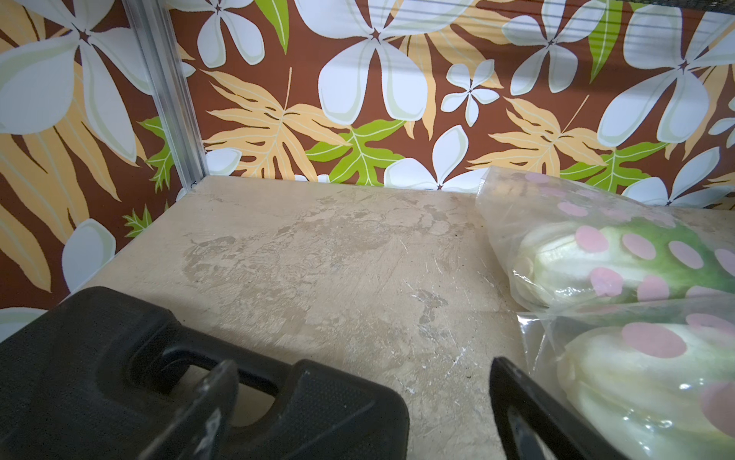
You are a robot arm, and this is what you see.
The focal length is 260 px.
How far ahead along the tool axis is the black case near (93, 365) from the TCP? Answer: 2.8 cm.
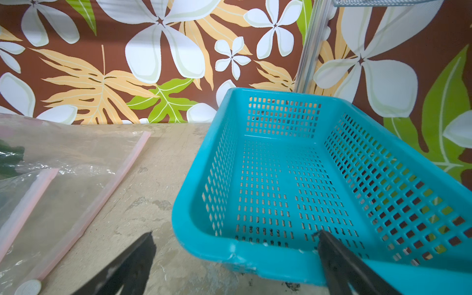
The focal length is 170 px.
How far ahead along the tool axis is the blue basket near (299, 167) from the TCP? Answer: 21.4 cm.
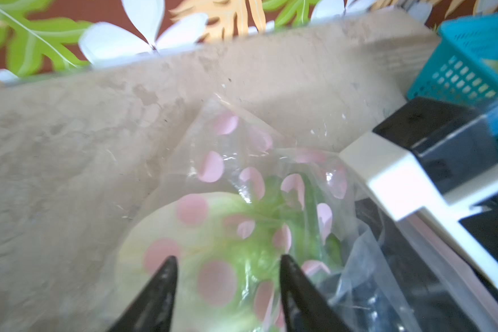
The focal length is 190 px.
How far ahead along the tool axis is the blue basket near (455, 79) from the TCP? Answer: 23.8 cm.
